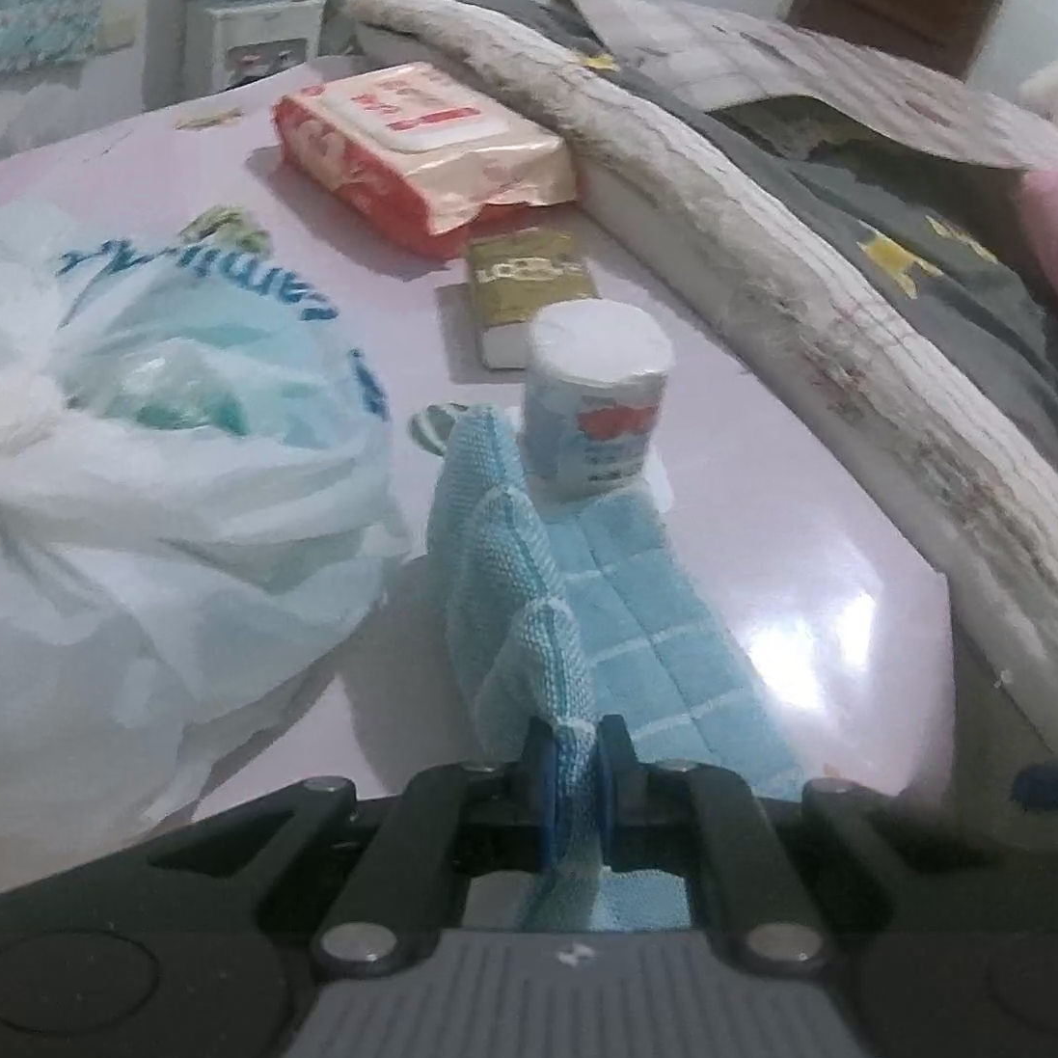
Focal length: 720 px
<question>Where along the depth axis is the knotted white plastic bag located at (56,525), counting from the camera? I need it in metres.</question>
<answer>approximately 0.122 metres</answer>
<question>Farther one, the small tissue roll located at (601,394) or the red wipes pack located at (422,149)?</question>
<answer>the red wipes pack</answer>
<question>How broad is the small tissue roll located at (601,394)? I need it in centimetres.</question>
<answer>approximately 4.4 centimetres</answer>
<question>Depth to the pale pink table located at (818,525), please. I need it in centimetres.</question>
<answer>approximately 27.9 centimetres</answer>
